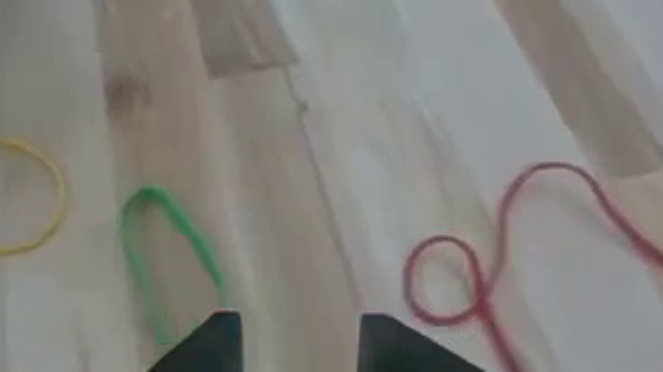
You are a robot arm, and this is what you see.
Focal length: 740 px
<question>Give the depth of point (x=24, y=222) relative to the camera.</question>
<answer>That's 0.266 m.</answer>
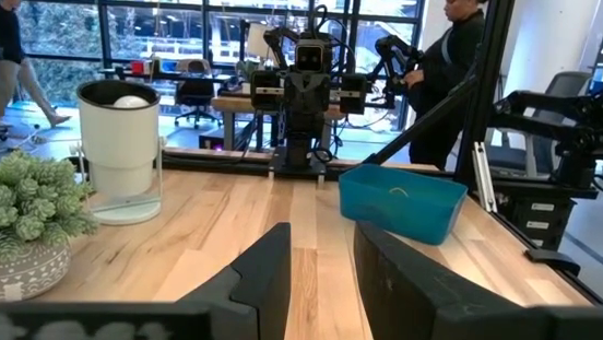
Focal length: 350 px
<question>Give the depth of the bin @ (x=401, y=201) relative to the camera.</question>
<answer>That's 0.530 m.</answer>
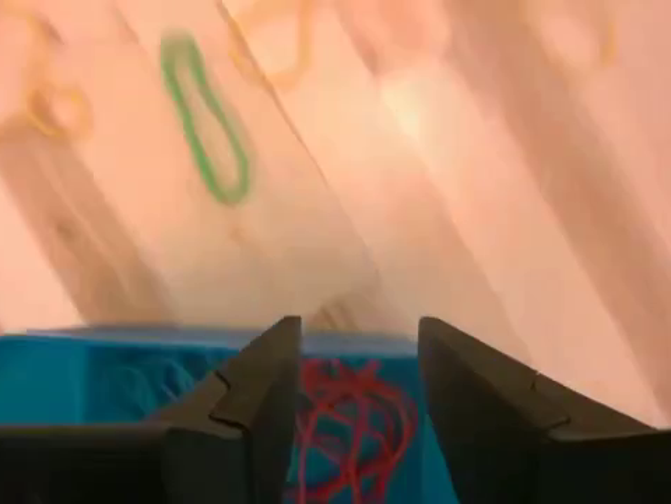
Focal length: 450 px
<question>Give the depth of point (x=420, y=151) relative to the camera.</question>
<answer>That's 0.219 m.</answer>
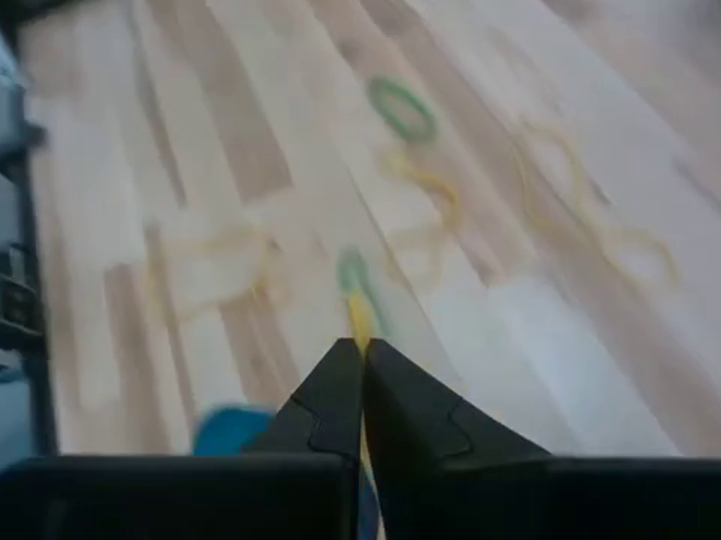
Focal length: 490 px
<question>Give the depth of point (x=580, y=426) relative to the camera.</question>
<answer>That's 0.292 m.</answer>
